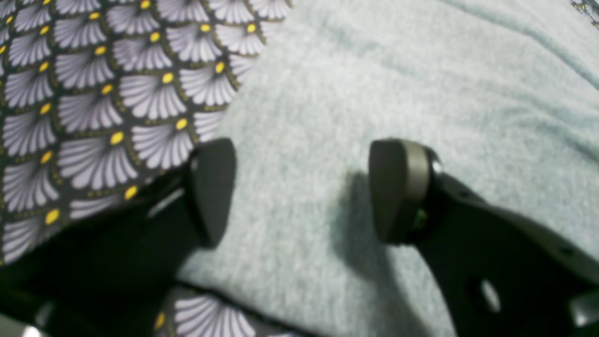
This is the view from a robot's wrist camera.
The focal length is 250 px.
Estimate the camera's range to pixel [115, 53]. Roughly is fine. Spell it out. Answer: Thirteen centimetres.
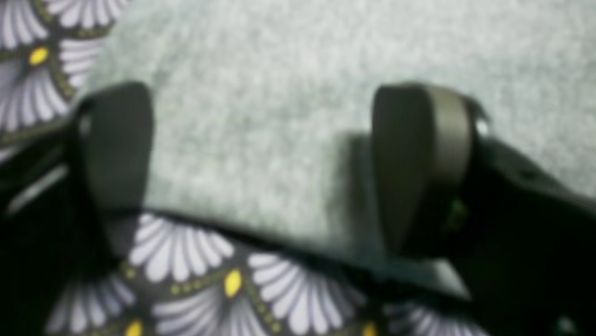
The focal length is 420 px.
Estimate the camera's range to pixel [197, 145]. Roughly is fine. Spell it out. Answer: Twelve centimetres.
